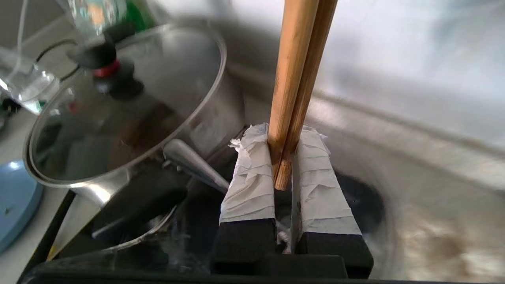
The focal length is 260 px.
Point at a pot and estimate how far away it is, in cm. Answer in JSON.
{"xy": [107, 123], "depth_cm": 30.9}
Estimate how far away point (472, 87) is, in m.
0.225
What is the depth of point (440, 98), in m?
0.250
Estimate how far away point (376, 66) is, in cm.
26.9
